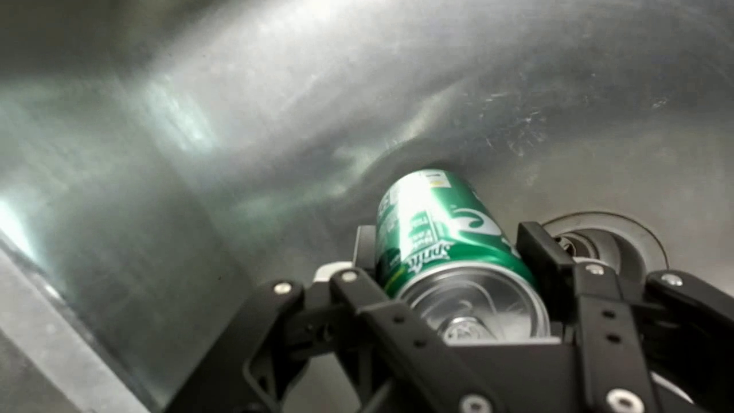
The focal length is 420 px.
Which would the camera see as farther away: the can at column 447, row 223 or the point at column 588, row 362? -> The can at column 447, row 223
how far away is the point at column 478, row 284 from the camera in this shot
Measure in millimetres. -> 133 millimetres
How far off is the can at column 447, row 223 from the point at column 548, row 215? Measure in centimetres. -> 13.5 centimetres
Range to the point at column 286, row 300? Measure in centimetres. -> 11.1 centimetres
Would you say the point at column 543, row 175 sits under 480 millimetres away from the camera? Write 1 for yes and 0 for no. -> 1
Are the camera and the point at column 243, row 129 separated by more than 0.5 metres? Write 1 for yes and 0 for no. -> 0
